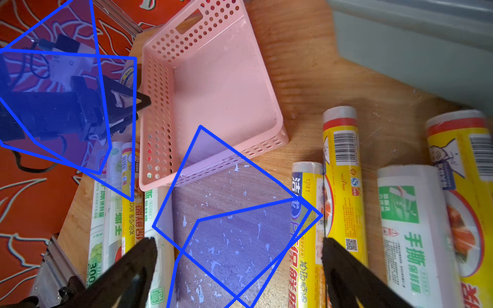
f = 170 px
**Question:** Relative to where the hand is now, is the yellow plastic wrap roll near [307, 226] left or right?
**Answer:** right

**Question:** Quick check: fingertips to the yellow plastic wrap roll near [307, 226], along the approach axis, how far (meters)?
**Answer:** 0.085

